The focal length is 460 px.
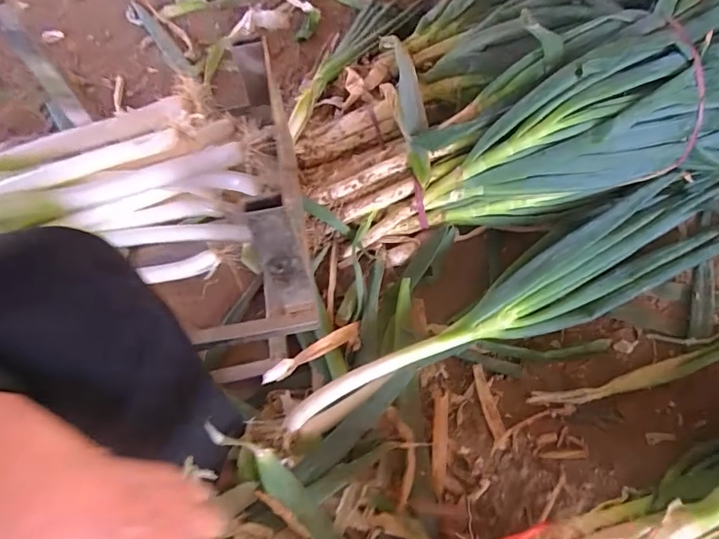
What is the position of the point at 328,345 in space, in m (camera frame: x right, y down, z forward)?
(-0.043, 0.117, 0.679)

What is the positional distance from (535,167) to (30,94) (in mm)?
1169

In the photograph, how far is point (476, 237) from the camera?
82.9 cm

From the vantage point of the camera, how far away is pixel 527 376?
0.677 metres

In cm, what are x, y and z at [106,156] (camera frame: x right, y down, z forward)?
(-29.5, -12.8, 58.3)

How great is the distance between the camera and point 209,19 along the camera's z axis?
51.43 inches

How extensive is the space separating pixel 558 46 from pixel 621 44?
0.309 ft

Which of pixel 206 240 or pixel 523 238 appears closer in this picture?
pixel 206 240

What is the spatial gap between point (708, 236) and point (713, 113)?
204 millimetres

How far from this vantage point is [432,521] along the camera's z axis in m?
0.550

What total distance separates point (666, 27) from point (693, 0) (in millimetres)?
62

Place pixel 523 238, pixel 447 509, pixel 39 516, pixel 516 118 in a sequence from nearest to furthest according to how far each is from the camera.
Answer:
1. pixel 39 516
2. pixel 447 509
3. pixel 516 118
4. pixel 523 238

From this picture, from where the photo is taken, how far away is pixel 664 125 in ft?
2.267

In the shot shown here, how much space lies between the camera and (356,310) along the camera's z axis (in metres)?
0.762

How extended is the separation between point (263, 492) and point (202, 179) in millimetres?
386

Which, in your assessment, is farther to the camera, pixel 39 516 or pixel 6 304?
pixel 6 304

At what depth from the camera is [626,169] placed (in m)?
0.745

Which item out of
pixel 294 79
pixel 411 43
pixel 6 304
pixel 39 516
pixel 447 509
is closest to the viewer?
pixel 39 516

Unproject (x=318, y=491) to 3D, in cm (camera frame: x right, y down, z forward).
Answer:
(-4.9, 28.0, 55.0)

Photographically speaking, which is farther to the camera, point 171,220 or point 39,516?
point 171,220

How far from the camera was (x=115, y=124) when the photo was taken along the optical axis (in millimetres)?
620

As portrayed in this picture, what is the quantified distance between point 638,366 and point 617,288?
0.431 feet

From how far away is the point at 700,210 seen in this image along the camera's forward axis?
78.8 centimetres
